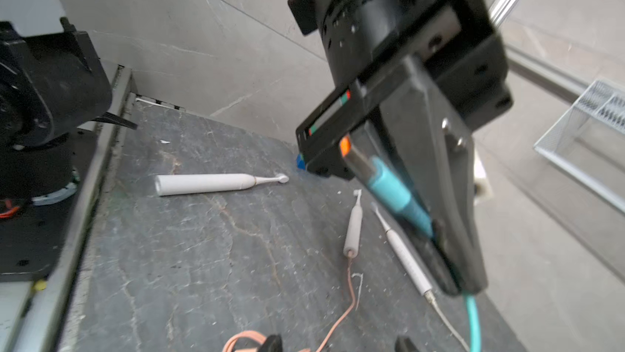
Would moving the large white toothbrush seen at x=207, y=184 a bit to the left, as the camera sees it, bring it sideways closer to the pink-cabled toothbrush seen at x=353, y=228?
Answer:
no
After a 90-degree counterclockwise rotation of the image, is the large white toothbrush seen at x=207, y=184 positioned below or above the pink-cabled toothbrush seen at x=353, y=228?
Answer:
below
